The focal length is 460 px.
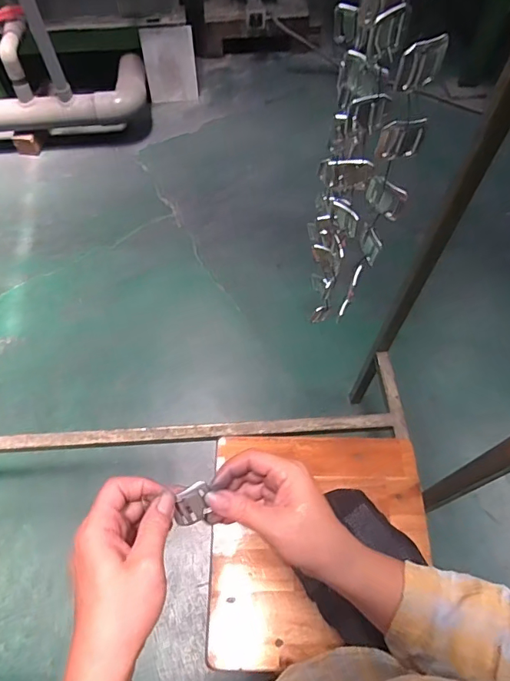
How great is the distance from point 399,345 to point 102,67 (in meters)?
1.69

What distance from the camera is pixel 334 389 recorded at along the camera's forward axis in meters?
1.40

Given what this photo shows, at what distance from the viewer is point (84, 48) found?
1883mm

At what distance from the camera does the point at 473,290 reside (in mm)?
1768

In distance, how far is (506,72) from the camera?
52.4 cm

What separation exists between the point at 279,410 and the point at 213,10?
2.00 meters

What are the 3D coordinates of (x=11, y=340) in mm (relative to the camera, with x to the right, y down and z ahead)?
(-786, 1, 1474)

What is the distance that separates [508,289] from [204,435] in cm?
135.4

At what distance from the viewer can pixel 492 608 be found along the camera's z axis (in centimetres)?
31.7

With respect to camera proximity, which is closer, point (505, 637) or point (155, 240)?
point (505, 637)

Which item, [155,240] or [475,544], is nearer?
[475,544]

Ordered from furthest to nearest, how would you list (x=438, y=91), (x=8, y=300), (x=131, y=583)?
1. (x=438, y=91)
2. (x=8, y=300)
3. (x=131, y=583)

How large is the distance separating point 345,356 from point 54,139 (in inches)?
62.76

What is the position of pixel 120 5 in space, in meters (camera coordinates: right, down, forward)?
(-0.525, -1.309, 1.790)

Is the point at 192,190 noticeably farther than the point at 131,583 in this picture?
Yes

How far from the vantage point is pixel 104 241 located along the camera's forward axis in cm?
168.8

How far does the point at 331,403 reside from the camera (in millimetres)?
1395

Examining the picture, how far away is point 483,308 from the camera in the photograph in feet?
5.73

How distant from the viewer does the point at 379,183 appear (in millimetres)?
373

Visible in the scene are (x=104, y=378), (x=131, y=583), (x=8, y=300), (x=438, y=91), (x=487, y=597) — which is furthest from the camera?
(x=438, y=91)

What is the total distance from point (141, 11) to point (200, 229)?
2.954 feet

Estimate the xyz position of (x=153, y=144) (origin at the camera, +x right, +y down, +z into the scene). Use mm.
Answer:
(-434, -834, 1952)

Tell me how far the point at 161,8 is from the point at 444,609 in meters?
2.19
